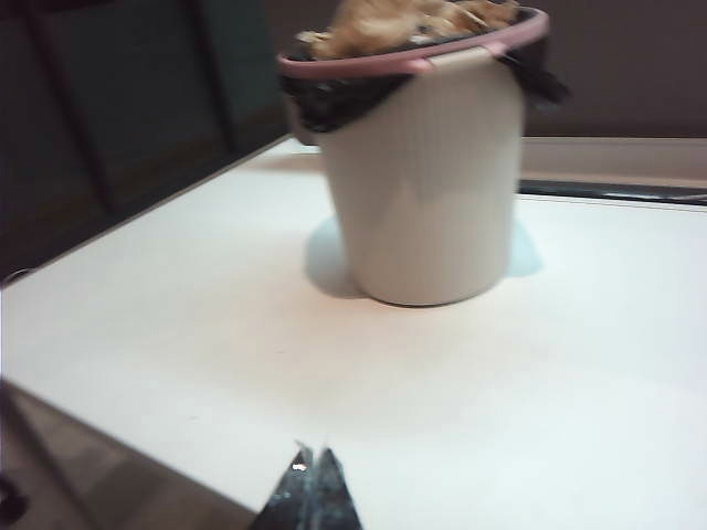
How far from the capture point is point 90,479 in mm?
1469

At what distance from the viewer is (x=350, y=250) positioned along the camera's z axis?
53.1 centimetres

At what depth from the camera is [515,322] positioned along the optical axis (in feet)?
1.585

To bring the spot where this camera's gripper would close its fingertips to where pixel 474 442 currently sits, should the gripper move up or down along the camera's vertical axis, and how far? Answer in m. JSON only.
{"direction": "down", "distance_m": 0.095}

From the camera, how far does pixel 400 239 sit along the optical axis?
48.2 centimetres

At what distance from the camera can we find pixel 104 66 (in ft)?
9.765

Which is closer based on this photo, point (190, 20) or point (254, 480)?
point (254, 480)

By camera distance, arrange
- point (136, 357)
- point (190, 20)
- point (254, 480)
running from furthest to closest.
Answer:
point (190, 20), point (136, 357), point (254, 480)

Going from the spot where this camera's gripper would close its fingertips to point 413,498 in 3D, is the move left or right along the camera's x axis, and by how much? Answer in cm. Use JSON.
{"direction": "right", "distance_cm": 4.5}

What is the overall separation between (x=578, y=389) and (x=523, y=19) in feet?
1.024

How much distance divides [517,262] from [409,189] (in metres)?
0.196

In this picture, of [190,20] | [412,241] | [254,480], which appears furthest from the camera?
[190,20]

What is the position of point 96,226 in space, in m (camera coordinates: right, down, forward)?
(-1.605, -0.223, 3.079)

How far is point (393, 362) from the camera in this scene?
1.528 ft

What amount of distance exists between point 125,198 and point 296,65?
3145 mm

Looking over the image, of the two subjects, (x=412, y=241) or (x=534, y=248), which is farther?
(x=534, y=248)

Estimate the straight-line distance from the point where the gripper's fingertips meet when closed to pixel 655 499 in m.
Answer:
0.306

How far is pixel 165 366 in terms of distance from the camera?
20.79 inches

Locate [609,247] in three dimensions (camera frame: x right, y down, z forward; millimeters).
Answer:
(280, -17, 567)

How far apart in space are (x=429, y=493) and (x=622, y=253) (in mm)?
359

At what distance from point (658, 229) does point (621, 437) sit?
0.322m

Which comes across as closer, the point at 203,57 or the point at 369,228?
the point at 369,228

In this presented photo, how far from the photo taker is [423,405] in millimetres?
412

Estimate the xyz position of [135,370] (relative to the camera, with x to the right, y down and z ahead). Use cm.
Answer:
(-23.6, 11.2, 53.0)

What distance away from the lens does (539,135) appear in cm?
78.8

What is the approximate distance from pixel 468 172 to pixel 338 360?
0.214 meters

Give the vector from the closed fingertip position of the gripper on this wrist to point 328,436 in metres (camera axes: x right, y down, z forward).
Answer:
(-0.016, 0.101, 0.306)
